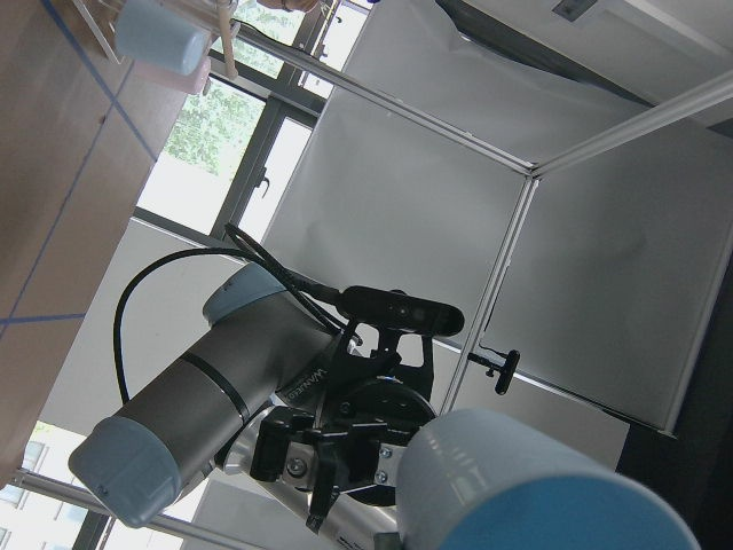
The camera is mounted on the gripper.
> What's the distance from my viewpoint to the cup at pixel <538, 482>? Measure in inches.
Maybe 5in.
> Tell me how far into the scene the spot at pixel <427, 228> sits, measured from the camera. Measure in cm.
Close to 273cm.
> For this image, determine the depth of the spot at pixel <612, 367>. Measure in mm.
Depth: 2923mm.
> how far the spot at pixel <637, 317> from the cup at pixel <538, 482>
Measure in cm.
Somewhere around 321cm.
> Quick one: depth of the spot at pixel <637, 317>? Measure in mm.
Close to 2975mm.
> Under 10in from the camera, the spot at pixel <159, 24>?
no
